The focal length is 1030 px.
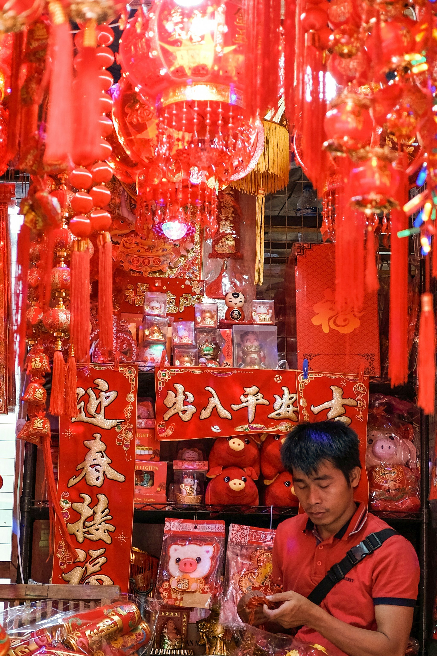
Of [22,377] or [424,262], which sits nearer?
[424,262]

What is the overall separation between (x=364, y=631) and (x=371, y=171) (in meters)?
1.70

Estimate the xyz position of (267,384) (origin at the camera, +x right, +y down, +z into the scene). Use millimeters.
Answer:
(189, 218, 3951)

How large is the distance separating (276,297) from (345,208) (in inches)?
110

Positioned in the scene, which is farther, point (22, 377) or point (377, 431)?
point (377, 431)

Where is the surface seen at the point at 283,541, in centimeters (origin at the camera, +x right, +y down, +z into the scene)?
(21, 68, 324)

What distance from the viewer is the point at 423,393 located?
5.18 feet

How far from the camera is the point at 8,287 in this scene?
3.36 meters

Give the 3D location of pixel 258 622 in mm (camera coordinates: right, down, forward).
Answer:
(114, 843, 2912)

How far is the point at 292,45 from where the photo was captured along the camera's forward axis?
172 cm

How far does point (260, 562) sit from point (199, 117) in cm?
222

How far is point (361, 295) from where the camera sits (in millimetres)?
1696

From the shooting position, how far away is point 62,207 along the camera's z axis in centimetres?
233

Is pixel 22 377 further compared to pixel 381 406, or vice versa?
pixel 381 406

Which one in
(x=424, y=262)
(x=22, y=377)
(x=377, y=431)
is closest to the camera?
(x=424, y=262)

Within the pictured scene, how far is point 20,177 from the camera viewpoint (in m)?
4.46

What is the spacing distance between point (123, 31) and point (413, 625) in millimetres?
2709

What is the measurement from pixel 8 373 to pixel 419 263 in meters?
1.66

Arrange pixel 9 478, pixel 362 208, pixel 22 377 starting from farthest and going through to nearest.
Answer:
pixel 9 478 → pixel 22 377 → pixel 362 208

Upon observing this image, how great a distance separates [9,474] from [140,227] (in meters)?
1.58

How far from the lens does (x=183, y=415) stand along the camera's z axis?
3.93 meters

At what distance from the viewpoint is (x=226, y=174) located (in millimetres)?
2337

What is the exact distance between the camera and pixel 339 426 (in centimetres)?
312
